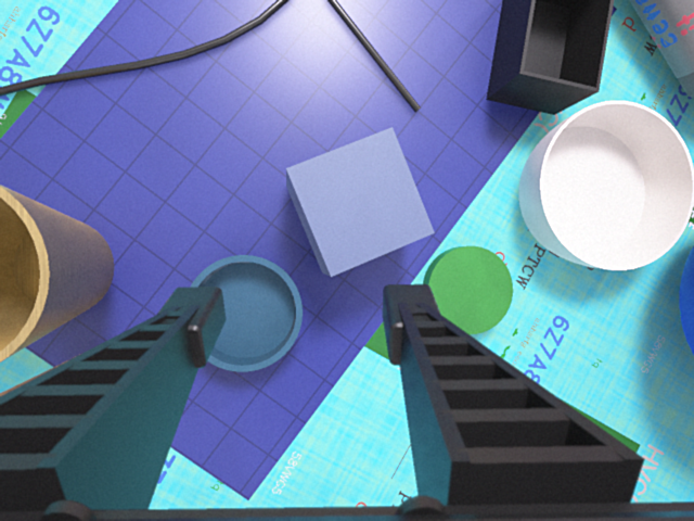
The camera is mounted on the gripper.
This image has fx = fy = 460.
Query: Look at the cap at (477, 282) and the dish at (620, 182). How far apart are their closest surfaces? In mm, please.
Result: 26
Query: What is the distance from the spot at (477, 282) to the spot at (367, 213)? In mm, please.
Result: 93
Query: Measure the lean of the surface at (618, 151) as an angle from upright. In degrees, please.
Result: 90
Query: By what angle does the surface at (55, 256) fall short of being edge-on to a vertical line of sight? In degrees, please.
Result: 7
